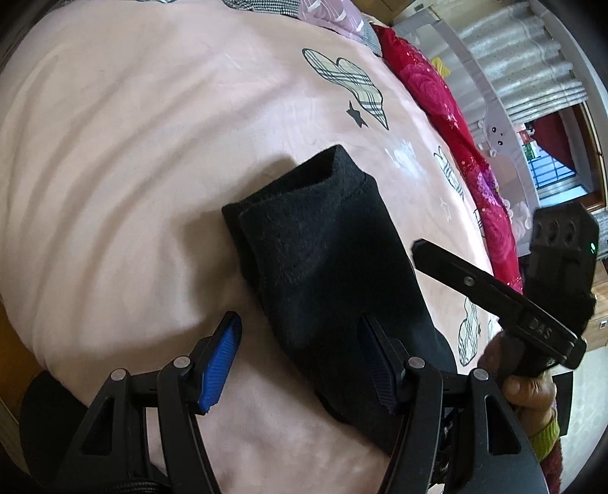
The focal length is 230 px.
**Question:** If you stretched a string from the spot at (155, 288) straight to the spot at (232, 75), how long would it be?
**Answer:** That's roughly 19.5 cm.

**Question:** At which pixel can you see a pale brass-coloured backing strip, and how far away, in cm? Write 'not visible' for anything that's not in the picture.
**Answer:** not visible

